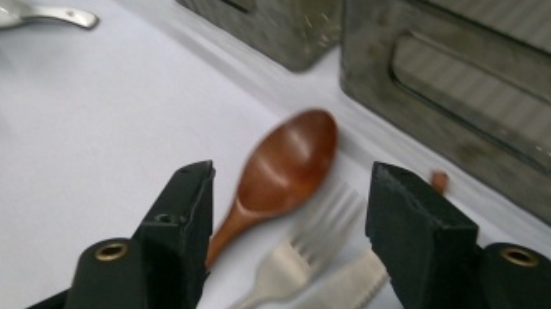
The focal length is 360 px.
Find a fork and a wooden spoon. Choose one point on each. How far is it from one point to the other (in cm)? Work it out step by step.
Fork: at (302, 255), depth ≈ 16.9 cm
Wooden spoon: at (291, 160), depth ≈ 18.1 cm
Offset across the image ≈ 4.5 cm
Depth offset = 18.1 - 16.9 = 1.2 cm
Straight-line distance = √(offset across the image² + depth offset²) = √(4.5² + 1.2²) = 4.7 cm
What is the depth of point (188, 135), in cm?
22.2
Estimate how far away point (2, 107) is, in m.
0.274
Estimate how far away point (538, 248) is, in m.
0.155
